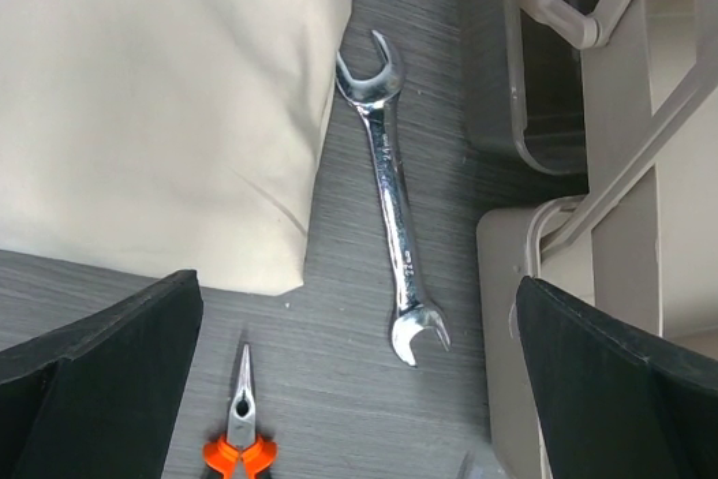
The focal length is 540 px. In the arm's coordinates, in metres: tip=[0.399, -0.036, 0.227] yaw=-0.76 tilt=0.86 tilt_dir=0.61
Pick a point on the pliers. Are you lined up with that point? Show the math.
Pliers: at (243, 445)
Spot straight below the gripper: (296, 237)
Offset right in the picture ≈ -0.032 m
Offset up in the picture ≈ -0.135 m
Picture right, in the arm's axes = (cos(yaw), sin(yaw)) = (cos(-0.76), sin(-0.76)) = (0.725, -0.689)
Picture up, in the arm's axes = (-sin(yaw), cos(yaw)) = (0.689, 0.725)
Move = offset right × picture right + offset up × picture up = -0.032 × (0.725, -0.689) + (-0.135) × (0.689, 0.725) = (-0.116, -0.076) m
Target = tip + move = (0.399, -0.036) + (-0.116, -0.076) = (0.283, -0.112) m
Length of the move = √((-0.116)² + (-0.076)²) = 0.139 m
Lined up (within 0.02 m)? 0.139 ≥ 0.02, so no
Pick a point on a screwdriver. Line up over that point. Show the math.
Screwdriver: at (477, 472)
Spot straight below the gripper: (296, 237)
Offset right in the picture ≈ 0.138 m
Offset up in the picture ≈ -0.180 m
Picture right, in the arm's axes = (cos(yaw), sin(yaw)) = (cos(-0.76), sin(-0.76)) = (0.725, -0.689)
Picture up, in the arm's axes = (-sin(yaw), cos(yaw)) = (0.689, 0.725)
Move = offset right × picture right + offset up × picture up = 0.138 × (0.725, -0.689) + (-0.180) × (0.689, 0.725) = (-0.024, -0.226) m
Target = tip + move = (0.399, -0.036) + (-0.024, -0.226) = (0.375, -0.262) m
Length of the move = √((-0.024)² + (-0.226)²) = 0.227 m
Lined up to begin with (within 0.02 m)? 0.227 ≥ 0.02, so no
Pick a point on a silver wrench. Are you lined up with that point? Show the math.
Silver wrench: at (373, 97)
Spot straight below the gripper: (296, 237)
Offset right in the picture ≈ 0.053 m
Offset up in the picture ≈ 0.090 m
Picture right, in the arm's axes = (cos(yaw), sin(yaw)) = (cos(-0.76), sin(-0.76)) = (0.725, -0.689)
Picture up, in the arm's axes = (-sin(yaw), cos(yaw)) = (0.689, 0.725)
Move = offset right × picture right + offset up × picture up = 0.053 × (0.725, -0.689) + 0.090 × (0.689, 0.725) = (0.100, 0.029) m
Target = tip + move = (0.399, -0.036) + (0.100, 0.029) = (0.499, -0.007) m
Length of the move = √(0.100² + 0.029²) = 0.104 m
Lined up (within 0.02 m)? 0.104 ≥ 0.02, so no
